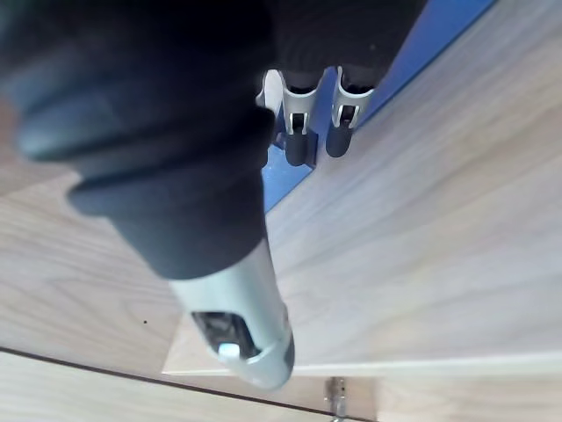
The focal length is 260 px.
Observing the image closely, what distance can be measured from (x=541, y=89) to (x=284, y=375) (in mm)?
121

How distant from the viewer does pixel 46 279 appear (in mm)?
359

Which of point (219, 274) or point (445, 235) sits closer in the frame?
point (219, 274)

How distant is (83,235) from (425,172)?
0.466 meters

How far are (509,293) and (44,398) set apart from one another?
17.70 inches

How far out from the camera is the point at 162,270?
0.203 feet

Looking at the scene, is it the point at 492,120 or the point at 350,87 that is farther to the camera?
the point at 350,87

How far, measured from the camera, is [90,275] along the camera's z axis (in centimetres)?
38.9

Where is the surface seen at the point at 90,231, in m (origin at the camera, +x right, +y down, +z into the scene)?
(-0.286, 0.017, 0.417)

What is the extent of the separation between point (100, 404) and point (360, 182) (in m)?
0.409

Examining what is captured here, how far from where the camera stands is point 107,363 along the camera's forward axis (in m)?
0.352

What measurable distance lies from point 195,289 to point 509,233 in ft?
0.277

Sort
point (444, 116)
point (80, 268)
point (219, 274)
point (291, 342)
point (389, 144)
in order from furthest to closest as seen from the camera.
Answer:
point (80, 268) → point (389, 144) → point (444, 116) → point (291, 342) → point (219, 274)

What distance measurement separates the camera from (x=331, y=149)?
15.1cm

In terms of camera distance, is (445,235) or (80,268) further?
(80,268)

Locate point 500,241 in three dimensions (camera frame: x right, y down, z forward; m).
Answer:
(0.063, 0.006, 0.073)

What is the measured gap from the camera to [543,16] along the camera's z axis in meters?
0.089

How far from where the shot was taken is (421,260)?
0.092 m

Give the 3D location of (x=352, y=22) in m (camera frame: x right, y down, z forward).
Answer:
(0.013, -0.034, 0.045)

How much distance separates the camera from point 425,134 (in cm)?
11.5

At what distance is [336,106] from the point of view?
12.6 centimetres

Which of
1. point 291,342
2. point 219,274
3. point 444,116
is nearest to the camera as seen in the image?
point 219,274

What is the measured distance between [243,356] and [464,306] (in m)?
0.063
